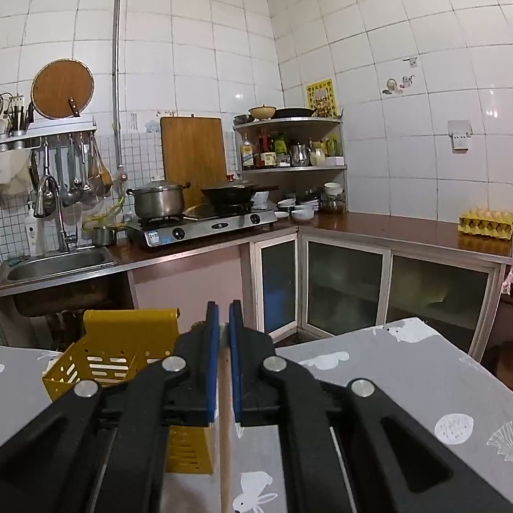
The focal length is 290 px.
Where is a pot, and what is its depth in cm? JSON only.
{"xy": [160, 198], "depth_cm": 127.3}
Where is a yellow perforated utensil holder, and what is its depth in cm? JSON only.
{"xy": [122, 342], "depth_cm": 27.4}
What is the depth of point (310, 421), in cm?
5.0
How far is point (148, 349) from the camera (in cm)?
27.5
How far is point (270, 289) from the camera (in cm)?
146.3
